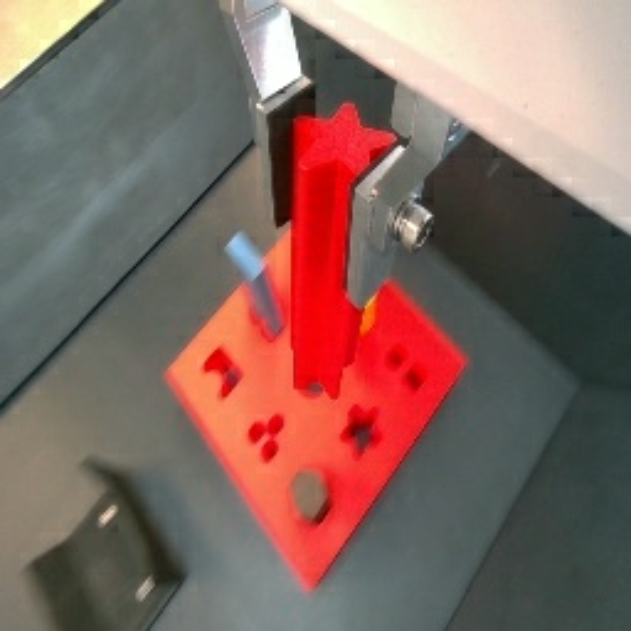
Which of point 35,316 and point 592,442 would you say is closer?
point 592,442

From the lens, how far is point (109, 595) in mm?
400

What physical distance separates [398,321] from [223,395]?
0.656 feet

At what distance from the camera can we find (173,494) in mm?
433

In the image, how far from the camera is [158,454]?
44.9 centimetres

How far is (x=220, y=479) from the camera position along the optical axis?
434mm

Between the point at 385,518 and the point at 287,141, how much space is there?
0.353 meters

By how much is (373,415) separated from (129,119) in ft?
1.398

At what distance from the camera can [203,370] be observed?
0.425 metres

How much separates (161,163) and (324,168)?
476 mm

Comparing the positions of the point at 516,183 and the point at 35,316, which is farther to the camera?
the point at 35,316

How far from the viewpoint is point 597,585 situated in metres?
0.309

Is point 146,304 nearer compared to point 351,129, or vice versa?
point 351,129

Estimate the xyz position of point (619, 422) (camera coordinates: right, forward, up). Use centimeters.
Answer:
(30.4, 37.1, -7.9)

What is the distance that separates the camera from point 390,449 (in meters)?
0.378

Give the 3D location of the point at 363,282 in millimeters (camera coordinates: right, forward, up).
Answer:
(18, 123, 8)

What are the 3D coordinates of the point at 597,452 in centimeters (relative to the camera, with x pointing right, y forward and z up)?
(28.0, 36.9, -10.0)

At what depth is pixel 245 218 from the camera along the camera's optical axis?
543 mm

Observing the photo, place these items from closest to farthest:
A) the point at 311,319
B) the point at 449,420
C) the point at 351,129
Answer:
the point at 351,129 → the point at 311,319 → the point at 449,420

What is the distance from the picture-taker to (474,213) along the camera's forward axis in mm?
427

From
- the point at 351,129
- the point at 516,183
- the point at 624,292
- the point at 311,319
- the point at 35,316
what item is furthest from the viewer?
the point at 35,316

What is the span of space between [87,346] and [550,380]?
1.873 feet

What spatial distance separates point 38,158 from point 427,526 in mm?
560
